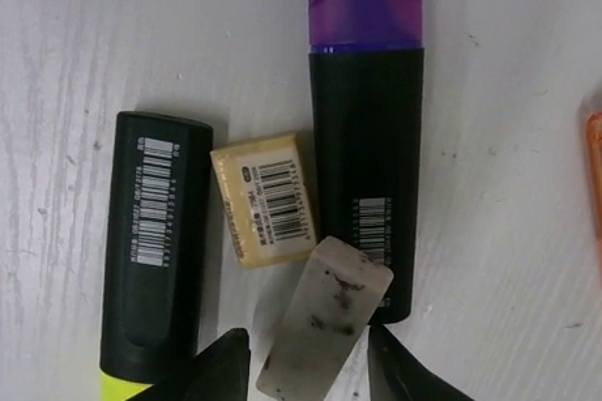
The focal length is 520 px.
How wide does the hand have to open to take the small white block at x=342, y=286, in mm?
20

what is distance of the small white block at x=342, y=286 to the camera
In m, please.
0.132

